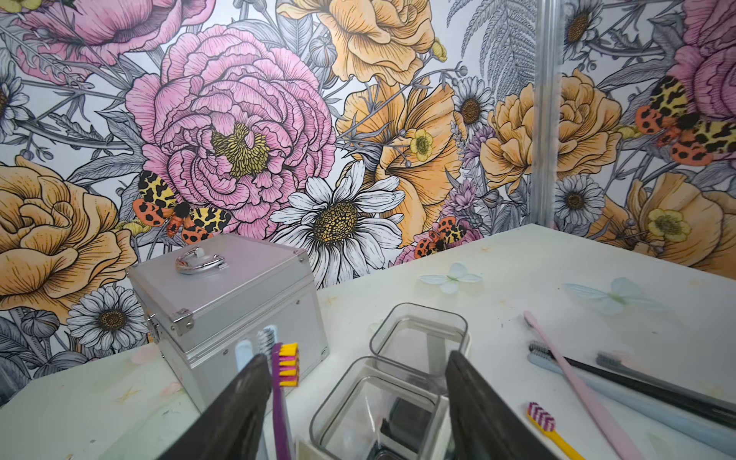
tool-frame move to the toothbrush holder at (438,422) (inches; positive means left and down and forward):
(-2.1, 4.0, 1.4)
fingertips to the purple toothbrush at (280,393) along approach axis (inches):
1.1
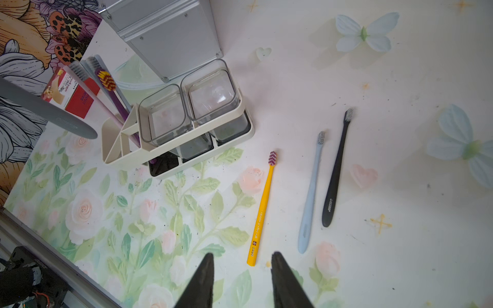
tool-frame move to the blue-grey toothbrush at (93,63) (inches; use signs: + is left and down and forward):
(7.3, -3.7, 7.0)
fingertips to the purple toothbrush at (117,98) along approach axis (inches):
7.8
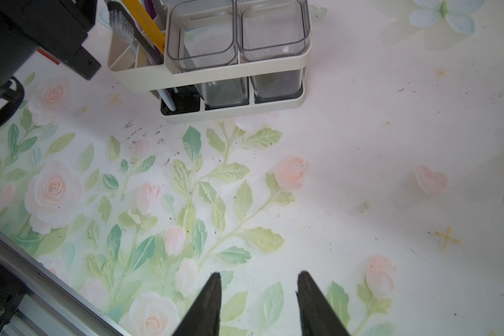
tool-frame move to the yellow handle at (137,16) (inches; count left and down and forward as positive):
(4.8, -4.9, 6.8)
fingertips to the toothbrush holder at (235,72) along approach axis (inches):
7.1
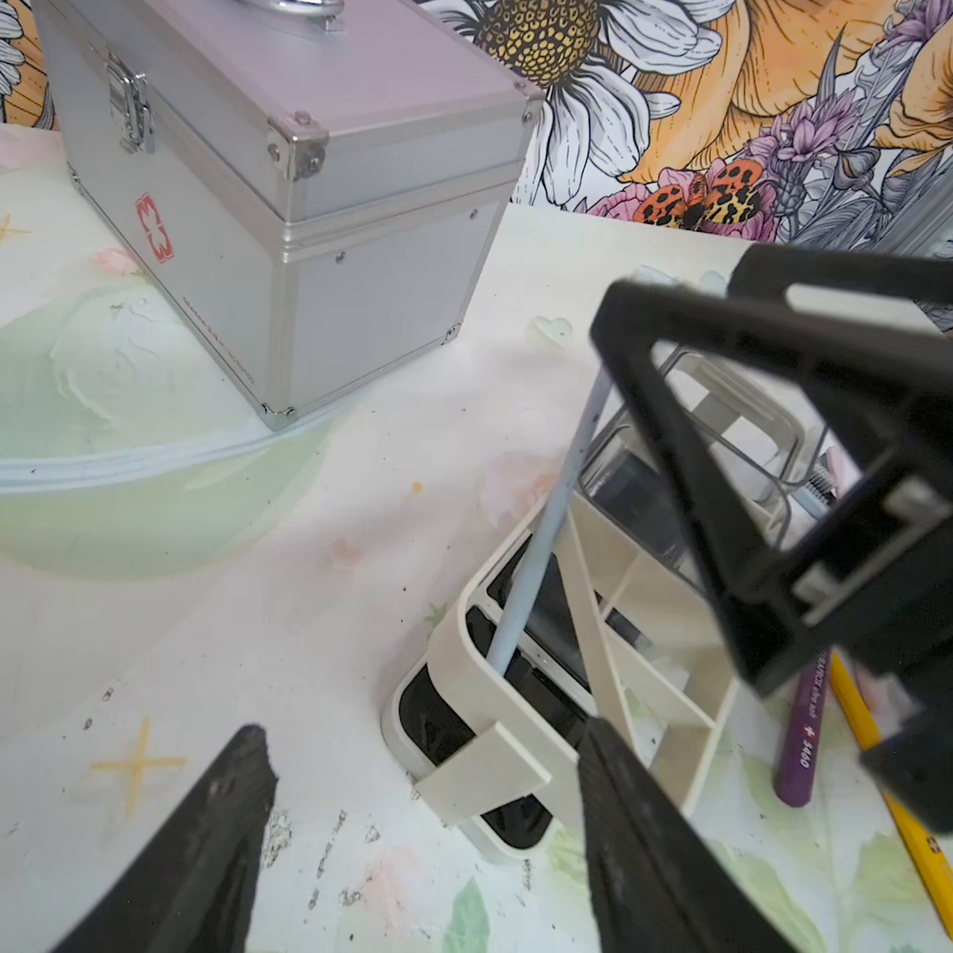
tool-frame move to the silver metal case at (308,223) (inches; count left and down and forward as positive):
(1.9, -2.4, 7.0)
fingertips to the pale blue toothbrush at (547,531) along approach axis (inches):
3.5
